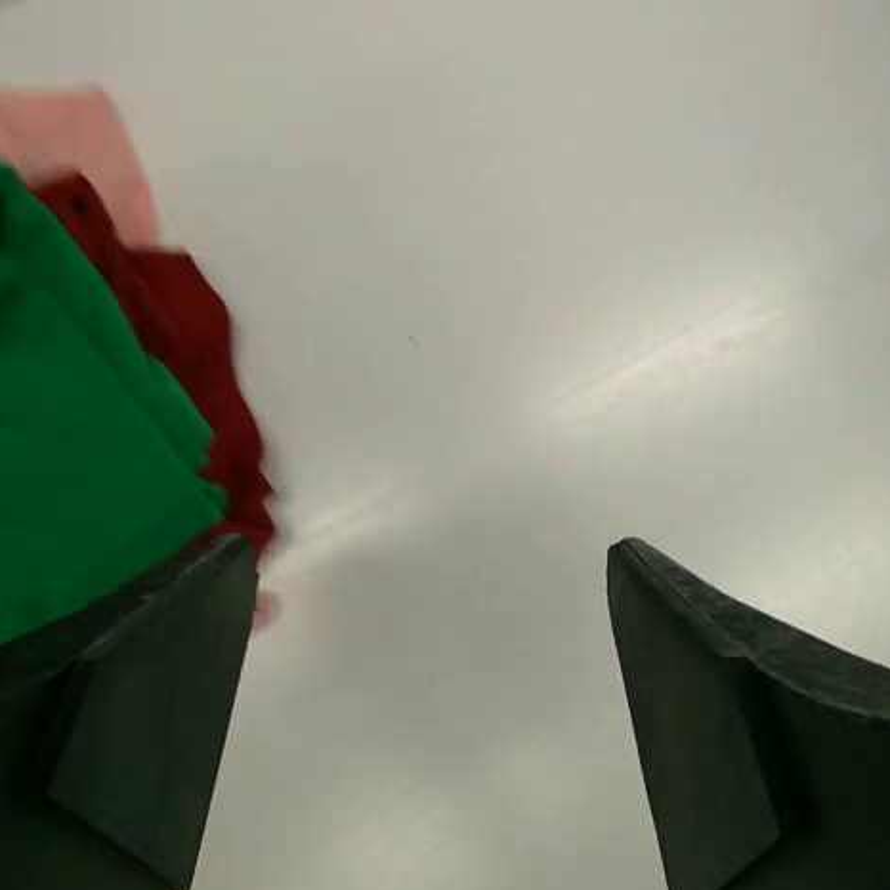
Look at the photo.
fingertip distance (the green cloth near (23, 453)): 204 mm
fingertip-to-red cloth near (176, 314) lateral offset: left 122 mm
end effector approach distance the red cloth near (176, 314): 186 mm
